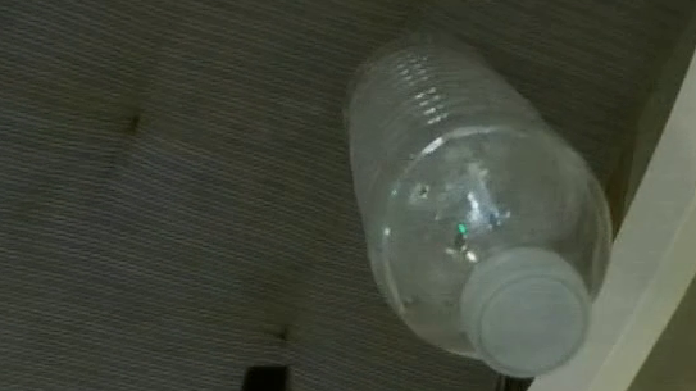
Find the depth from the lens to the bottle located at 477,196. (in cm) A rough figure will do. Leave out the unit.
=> 23
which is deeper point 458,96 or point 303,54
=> point 303,54
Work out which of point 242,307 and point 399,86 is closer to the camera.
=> point 399,86
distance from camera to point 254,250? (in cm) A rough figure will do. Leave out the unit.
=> 41
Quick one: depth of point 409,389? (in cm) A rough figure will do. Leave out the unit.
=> 44
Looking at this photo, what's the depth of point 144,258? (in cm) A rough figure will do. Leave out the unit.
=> 40
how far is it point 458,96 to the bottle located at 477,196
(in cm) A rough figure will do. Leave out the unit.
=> 5
